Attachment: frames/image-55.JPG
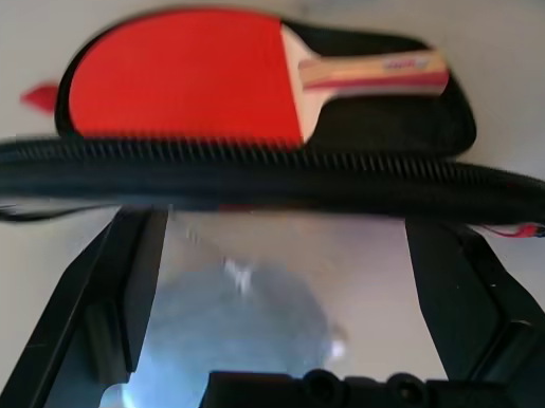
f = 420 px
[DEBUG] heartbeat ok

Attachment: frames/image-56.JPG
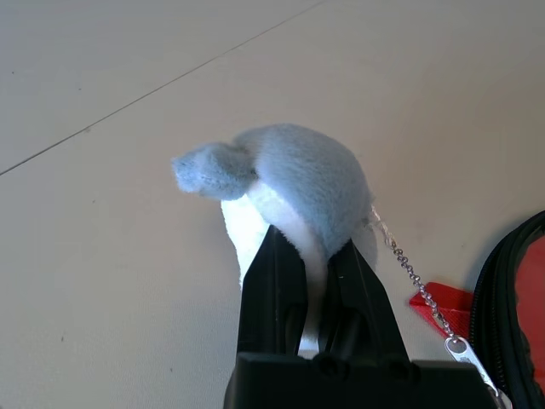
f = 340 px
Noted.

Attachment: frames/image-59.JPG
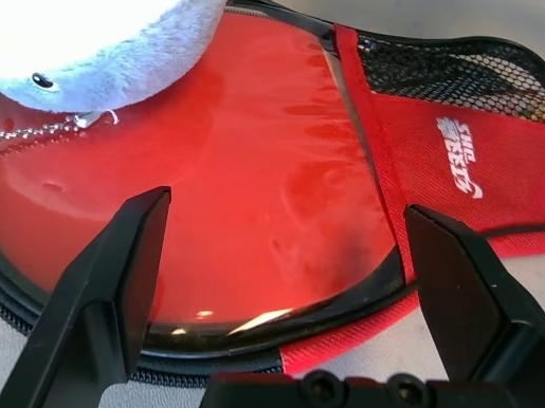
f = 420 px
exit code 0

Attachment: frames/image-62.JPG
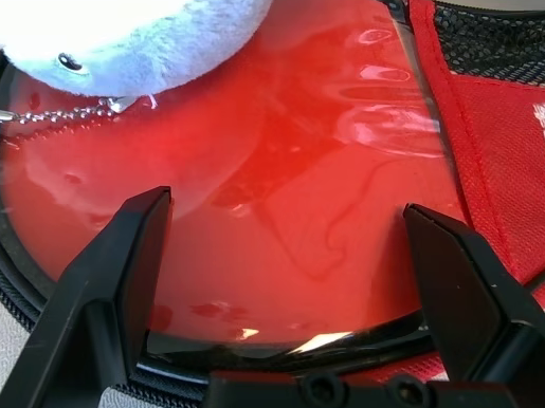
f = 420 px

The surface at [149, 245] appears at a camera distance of 10 cm.
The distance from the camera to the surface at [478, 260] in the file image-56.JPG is 19 cm.
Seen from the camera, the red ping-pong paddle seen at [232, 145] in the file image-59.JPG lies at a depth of 18 cm.
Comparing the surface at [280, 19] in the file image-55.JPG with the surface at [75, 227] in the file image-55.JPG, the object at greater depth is the surface at [280, 19] in the file image-55.JPG.
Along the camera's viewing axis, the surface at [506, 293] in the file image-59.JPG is 9 cm out.
